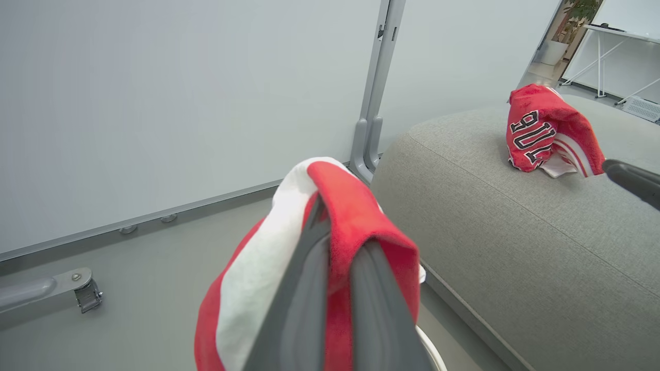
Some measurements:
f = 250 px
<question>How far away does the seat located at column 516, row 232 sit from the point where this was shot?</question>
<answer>374 mm.</answer>
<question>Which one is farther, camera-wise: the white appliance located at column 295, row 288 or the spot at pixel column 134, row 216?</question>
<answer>I'd need a view that shows the white appliance, and this one doesn't.</answer>
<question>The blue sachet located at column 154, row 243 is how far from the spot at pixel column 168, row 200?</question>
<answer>There isn't a blue sachet in this view.</answer>
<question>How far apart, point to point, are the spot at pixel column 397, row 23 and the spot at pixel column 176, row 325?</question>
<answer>873 mm.</answer>
